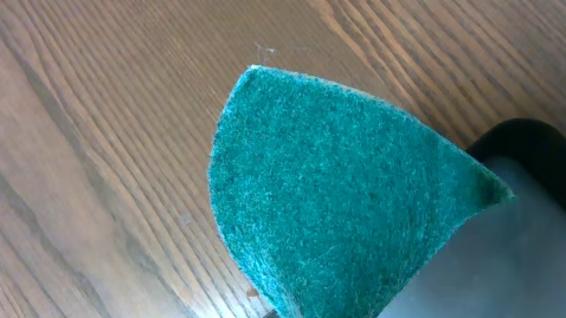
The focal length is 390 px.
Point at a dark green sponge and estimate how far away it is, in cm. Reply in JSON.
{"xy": [347, 190], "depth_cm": 8.4}
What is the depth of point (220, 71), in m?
0.255
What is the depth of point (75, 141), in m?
0.256
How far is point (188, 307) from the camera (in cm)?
23.4
